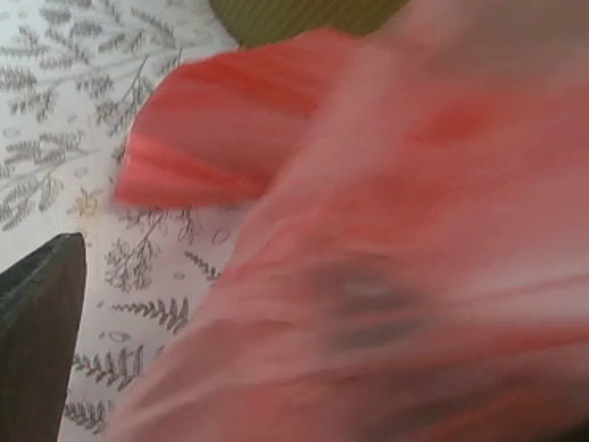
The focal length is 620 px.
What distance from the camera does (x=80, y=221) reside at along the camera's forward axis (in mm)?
276

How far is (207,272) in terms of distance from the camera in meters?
0.30

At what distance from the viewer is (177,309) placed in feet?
0.94

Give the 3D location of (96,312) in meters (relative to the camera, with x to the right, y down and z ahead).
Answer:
(-0.088, 0.041, 0.270)

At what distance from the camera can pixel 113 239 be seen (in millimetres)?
282

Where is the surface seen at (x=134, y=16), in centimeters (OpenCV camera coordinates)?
(-8.5, -10.8, 31.6)

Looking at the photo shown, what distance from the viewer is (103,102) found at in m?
0.30

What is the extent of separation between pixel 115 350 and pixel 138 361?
12 millimetres

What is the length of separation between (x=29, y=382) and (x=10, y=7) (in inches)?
9.72

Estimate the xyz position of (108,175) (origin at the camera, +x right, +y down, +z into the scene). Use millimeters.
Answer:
(-89, -21, 288)

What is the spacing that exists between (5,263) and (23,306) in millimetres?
180

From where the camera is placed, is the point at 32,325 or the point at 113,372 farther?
the point at 113,372

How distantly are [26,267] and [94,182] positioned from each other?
0.18 m

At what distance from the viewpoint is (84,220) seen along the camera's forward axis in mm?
278

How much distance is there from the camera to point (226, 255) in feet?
1.00

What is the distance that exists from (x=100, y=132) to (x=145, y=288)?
0.257 feet

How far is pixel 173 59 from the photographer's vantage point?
32.0 centimetres

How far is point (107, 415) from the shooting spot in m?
0.26
